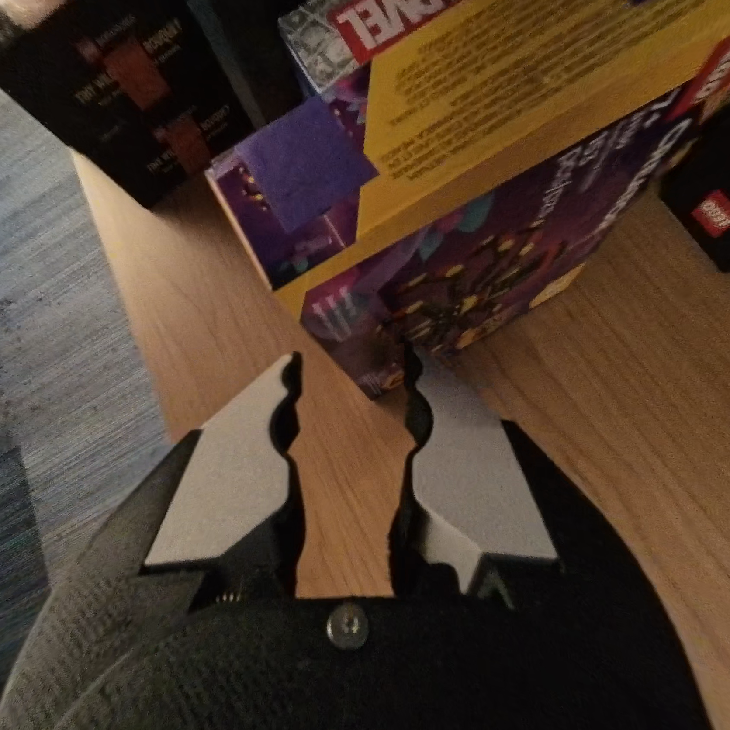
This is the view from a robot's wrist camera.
Q1. What is the Euclidean distance between the black toy box at pixel [117, 98] and the wooden shelf board at pixel [616, 416] in cm? Reply in plain English.
A1. Close to 37.0 centimeters.

Q2. Given the black toy box at pixel [117, 98] and the wooden shelf board at pixel [616, 416], return the one farther from the camera. Reply in plain English.
A2. The black toy box is further.

Q3. Looking at this photo, what's the depth of pixel [414, 112] in cm? Reply in plain English.
A3. Depth: 8.3 centimeters.

Q4. Camera-to-pixel [617, 303] range in cm? Reply in plain English.
A4. It's about 21.8 centimeters away.

